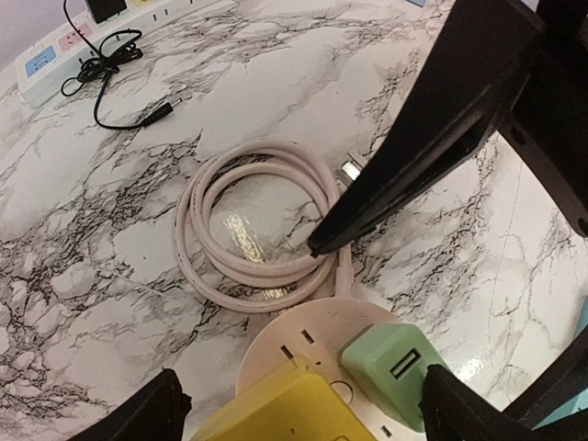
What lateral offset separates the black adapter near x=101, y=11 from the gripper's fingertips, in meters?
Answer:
0.194 m to the left
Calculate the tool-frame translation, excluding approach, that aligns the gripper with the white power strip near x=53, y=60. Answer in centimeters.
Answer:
23.2 cm to the left, 14.6 cm up
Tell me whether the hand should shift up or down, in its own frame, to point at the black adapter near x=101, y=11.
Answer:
up
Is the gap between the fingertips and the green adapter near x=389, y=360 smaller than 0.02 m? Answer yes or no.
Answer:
no
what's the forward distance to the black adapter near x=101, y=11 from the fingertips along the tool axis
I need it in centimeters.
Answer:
21.2 cm
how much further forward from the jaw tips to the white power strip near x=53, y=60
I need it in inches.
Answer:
7.1 in
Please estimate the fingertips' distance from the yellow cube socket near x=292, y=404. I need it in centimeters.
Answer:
1.2 cm
